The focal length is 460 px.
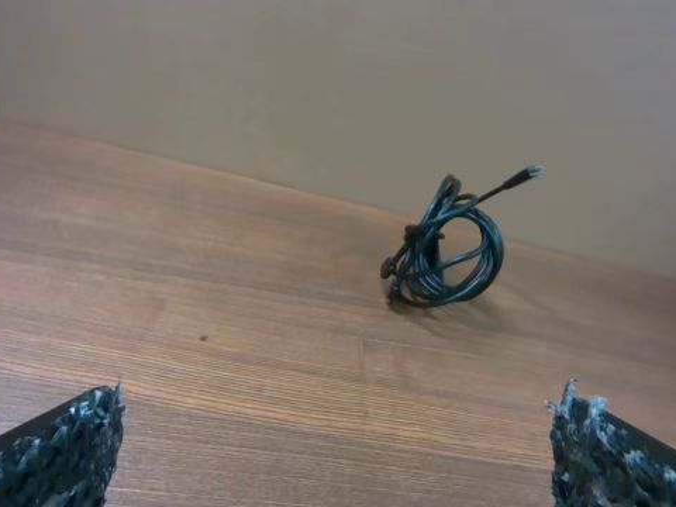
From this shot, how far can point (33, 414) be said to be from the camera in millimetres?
259

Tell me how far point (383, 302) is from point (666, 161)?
18.12 inches

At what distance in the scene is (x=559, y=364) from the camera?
432mm

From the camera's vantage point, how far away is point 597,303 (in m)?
0.56

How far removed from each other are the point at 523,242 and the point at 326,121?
0.34 metres

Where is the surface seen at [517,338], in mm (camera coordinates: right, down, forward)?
(179, 85, 451)

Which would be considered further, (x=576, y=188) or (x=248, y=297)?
(x=576, y=188)

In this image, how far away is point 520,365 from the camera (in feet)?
1.36

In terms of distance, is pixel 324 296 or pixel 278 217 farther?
pixel 278 217

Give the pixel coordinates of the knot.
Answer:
[447, 252]

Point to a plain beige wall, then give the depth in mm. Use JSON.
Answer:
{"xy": [314, 71], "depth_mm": 553}

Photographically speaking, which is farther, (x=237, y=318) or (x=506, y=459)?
(x=237, y=318)

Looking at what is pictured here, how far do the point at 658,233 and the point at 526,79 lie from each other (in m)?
0.32

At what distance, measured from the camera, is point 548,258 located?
641 mm

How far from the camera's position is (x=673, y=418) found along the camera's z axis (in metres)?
0.41

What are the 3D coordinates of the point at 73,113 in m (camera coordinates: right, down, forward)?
(-0.337, -0.179, 0.583)

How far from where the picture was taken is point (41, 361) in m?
0.29

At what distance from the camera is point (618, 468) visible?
7.5cm

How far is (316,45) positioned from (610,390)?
0.48 metres
